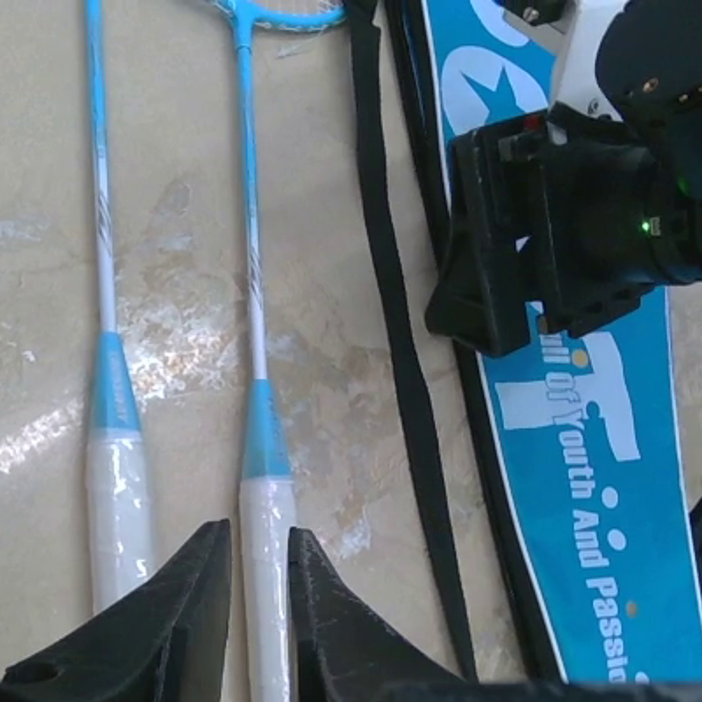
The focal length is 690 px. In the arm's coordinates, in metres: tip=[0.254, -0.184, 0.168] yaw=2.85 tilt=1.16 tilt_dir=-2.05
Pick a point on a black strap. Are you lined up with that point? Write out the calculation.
Black strap: pixel (415, 404)
Going straight down, the gripper lands at: (129, 576)
Error right in the picture ≈ 0.153 m
Error up in the picture ≈ 0.098 m
Picture right, in the arm's axes = (cos(yaw), sin(yaw)) = (cos(2.85), sin(2.85)) = (-0.958, 0.287)
Picture up, in the arm's axes = (-sin(yaw), cos(yaw)) = (-0.287, -0.958)
Move = error right × picture right + error up × picture up = 0.153 × (-0.958, 0.287) + 0.098 × (-0.287, -0.958) = (-0.175, -0.050) m
Target = tip + move = (0.254, -0.184) + (-0.175, -0.050) = (0.079, -0.234) m
Distance to move = √((-0.175)² + (-0.050)²) = 0.182 m
Lined up (within 0.02 m)? 0.182 ≥ 0.02, so no
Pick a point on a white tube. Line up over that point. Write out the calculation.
White tube: pixel (121, 534)
Going straight down, the gripper lands at: (129, 576)
Error right in the picture ≈ -0.004 m
Error up in the picture ≈ 0.016 m
Picture right, in the arm's axes = (cos(yaw), sin(yaw)) = (cos(2.85), sin(2.85)) = (-0.958, 0.287)
Picture up, in the arm's axes = (-sin(yaw), cos(yaw)) = (-0.287, -0.958)
Move = error right × picture right + error up × picture up = -0.004 × (-0.958, 0.287) + 0.016 × (-0.287, -0.958) = (-0.001, -0.016) m
Target = tip + move = (0.254, -0.184) + (-0.001, -0.016) = (0.253, -0.200) m
Distance to move = √((-0.001)² + (-0.016)²) = 0.016 m
Lined up to begin with (within 0.02 m)? 0.016 < 0.02, so yes
